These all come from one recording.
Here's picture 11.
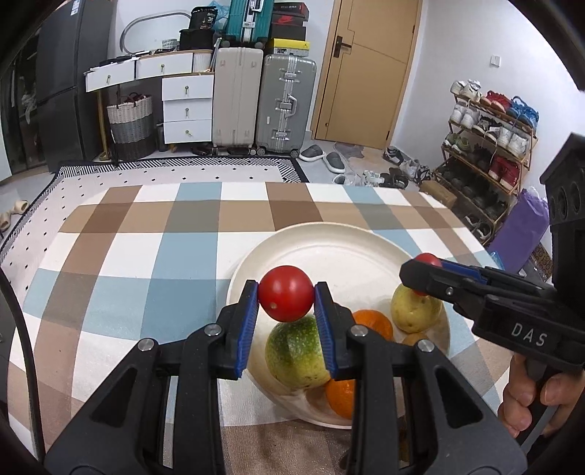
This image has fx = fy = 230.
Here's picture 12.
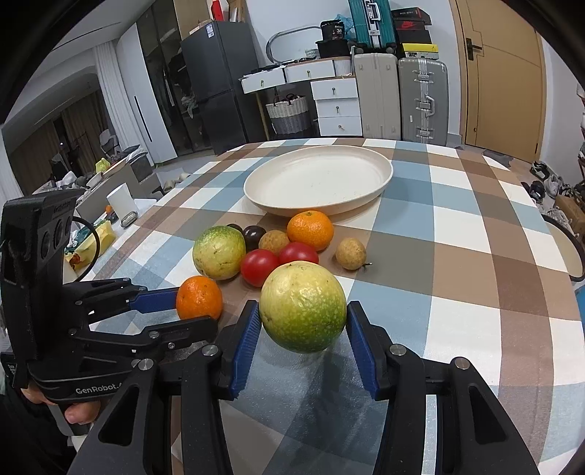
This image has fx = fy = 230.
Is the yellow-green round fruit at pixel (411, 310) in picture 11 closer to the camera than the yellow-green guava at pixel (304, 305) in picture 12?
nope
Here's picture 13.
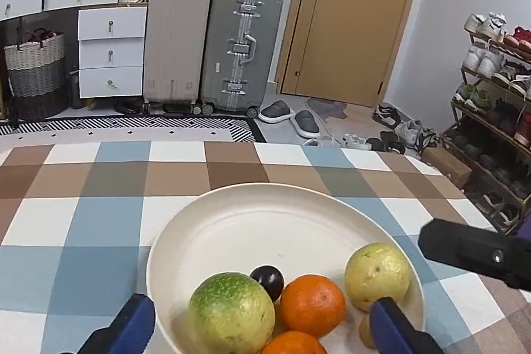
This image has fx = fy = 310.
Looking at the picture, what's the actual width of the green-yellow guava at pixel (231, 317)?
5.1 cm
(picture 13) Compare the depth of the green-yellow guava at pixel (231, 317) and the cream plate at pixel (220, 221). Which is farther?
the cream plate
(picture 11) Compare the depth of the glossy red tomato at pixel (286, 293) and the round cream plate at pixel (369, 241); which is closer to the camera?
the glossy red tomato
